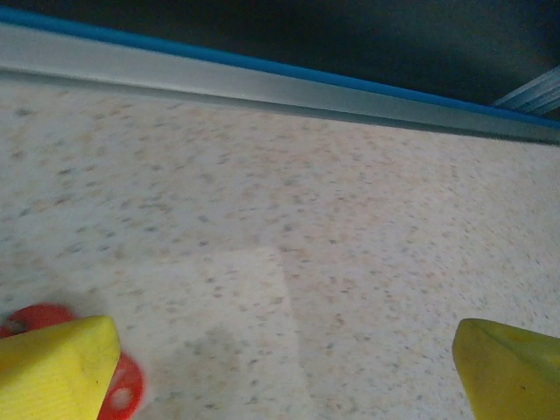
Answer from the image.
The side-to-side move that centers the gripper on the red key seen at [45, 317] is 0.075m to the left.
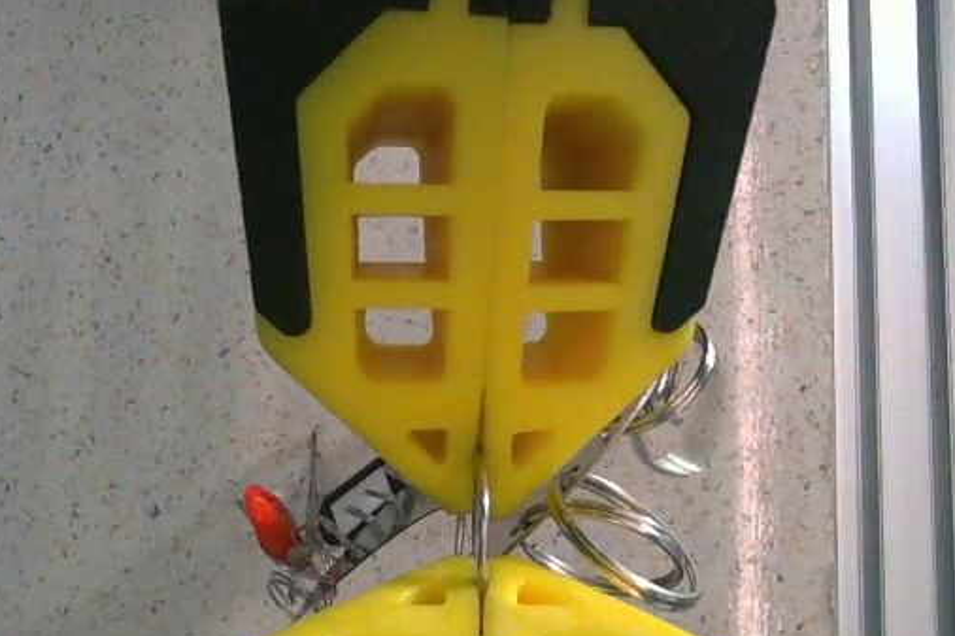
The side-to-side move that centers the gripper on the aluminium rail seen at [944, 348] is 0.192m to the right.
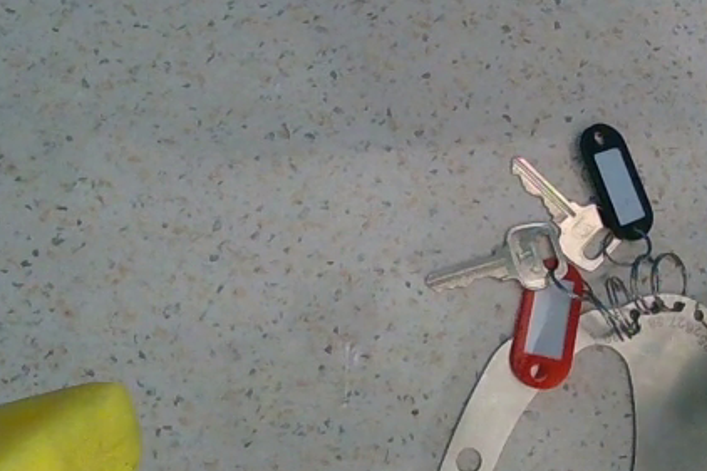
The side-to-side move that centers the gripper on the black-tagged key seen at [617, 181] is 0.063m to the right.
